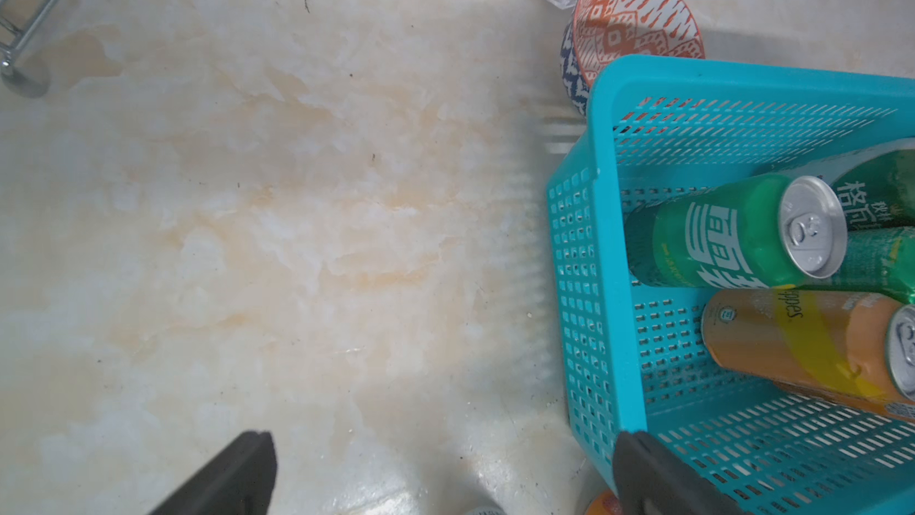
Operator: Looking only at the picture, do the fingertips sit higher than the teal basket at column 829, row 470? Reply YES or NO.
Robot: YES
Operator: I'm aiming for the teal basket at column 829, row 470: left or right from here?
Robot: right
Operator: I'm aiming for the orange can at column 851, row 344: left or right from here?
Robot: right
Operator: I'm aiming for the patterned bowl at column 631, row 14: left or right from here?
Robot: right
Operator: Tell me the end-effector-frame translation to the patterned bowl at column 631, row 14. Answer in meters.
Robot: right: 0.150 m, up: 0.097 m, forward: 0.253 m
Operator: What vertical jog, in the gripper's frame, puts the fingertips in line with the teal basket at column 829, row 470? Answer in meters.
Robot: down: 0.160 m
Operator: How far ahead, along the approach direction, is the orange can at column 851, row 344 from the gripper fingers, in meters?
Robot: about 0.107 m
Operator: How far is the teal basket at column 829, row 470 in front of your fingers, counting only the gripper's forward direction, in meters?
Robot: about 0.090 m
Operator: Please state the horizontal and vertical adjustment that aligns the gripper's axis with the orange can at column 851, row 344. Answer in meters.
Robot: right: 0.253 m, down: 0.070 m
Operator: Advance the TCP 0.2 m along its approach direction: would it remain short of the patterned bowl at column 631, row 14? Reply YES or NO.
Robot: YES
